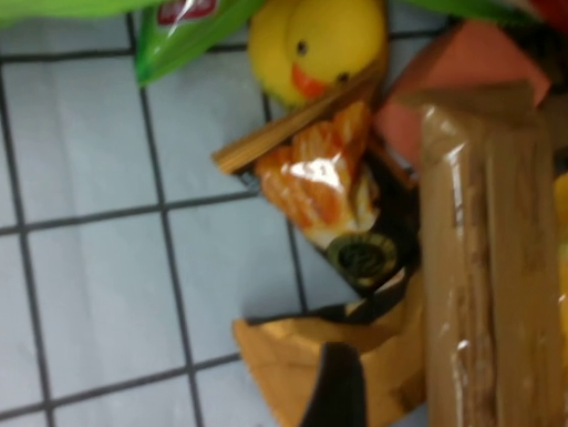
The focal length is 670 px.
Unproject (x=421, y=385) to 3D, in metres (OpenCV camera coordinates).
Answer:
(0.038, 0.047, 0.186)

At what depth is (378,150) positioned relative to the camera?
224 millimetres

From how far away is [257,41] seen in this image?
206 mm

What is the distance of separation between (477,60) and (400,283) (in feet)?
0.236

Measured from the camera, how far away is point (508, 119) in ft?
0.594

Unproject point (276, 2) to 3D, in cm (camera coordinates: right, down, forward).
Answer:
(-0.2, -6.3, 20.1)

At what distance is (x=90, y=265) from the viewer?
0.630 ft

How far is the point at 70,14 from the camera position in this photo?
0.133 meters

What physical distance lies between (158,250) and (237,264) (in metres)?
0.025

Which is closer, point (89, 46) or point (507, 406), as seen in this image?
point (507, 406)

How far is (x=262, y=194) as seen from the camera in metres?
0.214

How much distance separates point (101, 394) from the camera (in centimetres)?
18.8

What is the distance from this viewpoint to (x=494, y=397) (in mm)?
169

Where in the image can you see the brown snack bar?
[486,287]

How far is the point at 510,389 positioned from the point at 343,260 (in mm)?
58

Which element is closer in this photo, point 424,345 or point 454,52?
point 424,345
